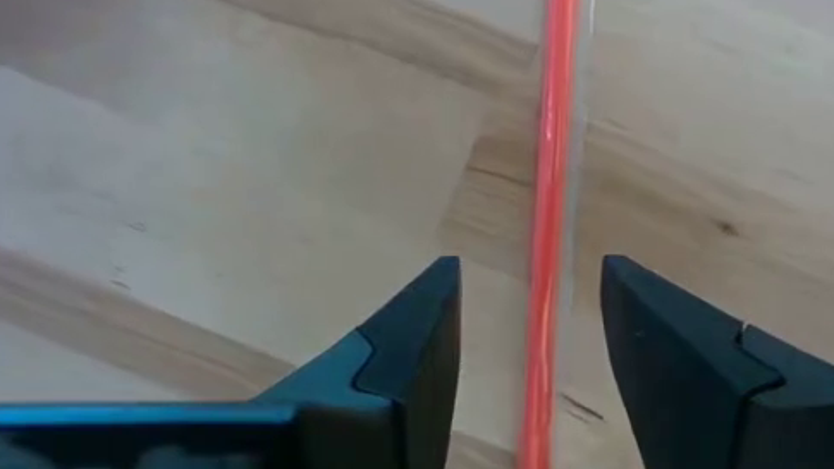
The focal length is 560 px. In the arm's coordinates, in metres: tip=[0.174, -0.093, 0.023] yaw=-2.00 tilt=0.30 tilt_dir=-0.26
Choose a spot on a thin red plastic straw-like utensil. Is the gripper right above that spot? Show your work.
Thin red plastic straw-like utensil: pixel (549, 143)
Spot straight below the gripper: (542, 256)
Offset right in the picture ~ 0.001 m
Offset up in the picture ~ 0.028 m
Picture right, in the arm's axes = (cos(yaw), sin(yaw)) = (cos(-2.00), sin(-2.00)) = (-0.416, -0.909)
Picture up, in the arm's axes = (-sin(yaw), cos(yaw)) = (0.909, -0.416)
Move = offset right * picture right + offset up * picture up = 0.001 * (-0.416, -0.909) + 0.028 * (0.909, -0.416) = (0.025, -0.013) m
New position = tip + move = (0.174, -0.093) + (0.025, -0.013) = (0.199, -0.106) m
Length of the move = sqrt(0.025**2 + (-0.013)**2) = 0.028 m
Lined up (within 0.02 m)? 0.028 >= 0.02, so no
